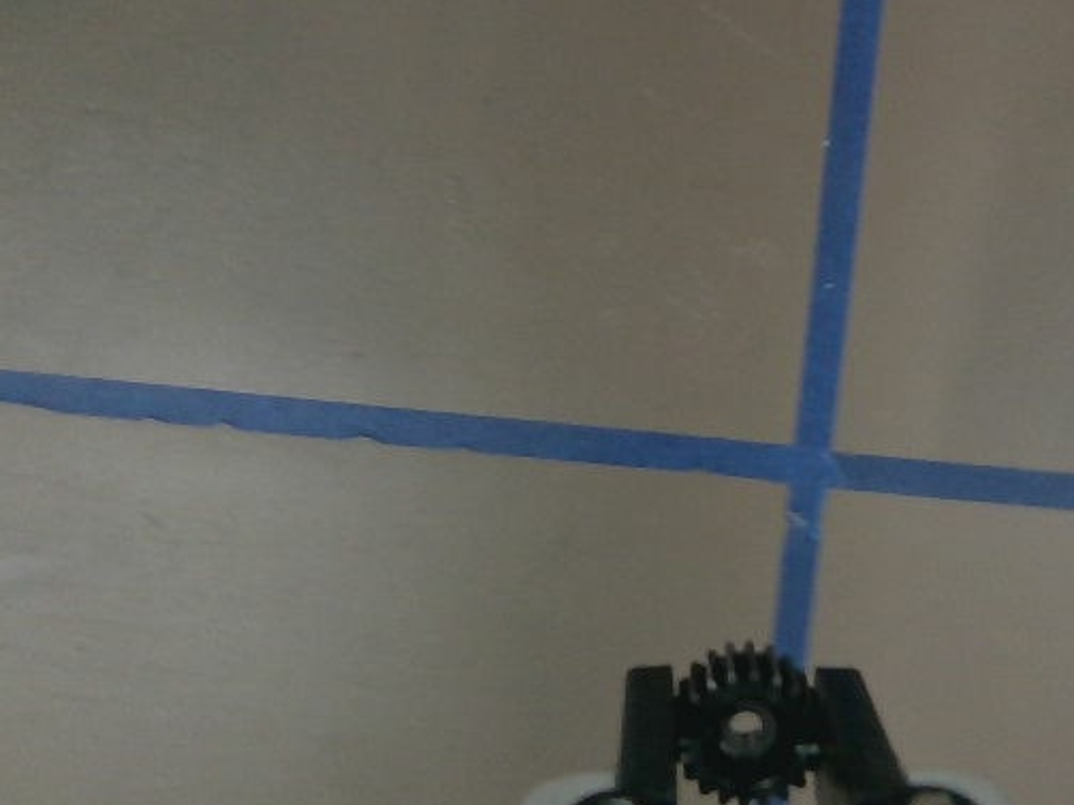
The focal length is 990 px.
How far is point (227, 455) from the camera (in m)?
0.258
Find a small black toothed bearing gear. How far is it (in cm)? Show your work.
Pixel: (744, 703)
Edges: (742, 650), (752, 799)
Apparent span = √((752 − 742)² + (799 − 650)²) = 149 px
Actual span ≈ 2.2 cm
Distance = focal length × actual span / apparent span = 990 × 2.2 / 149 = 14.6 cm
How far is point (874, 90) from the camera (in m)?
0.238
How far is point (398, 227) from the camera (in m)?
0.246
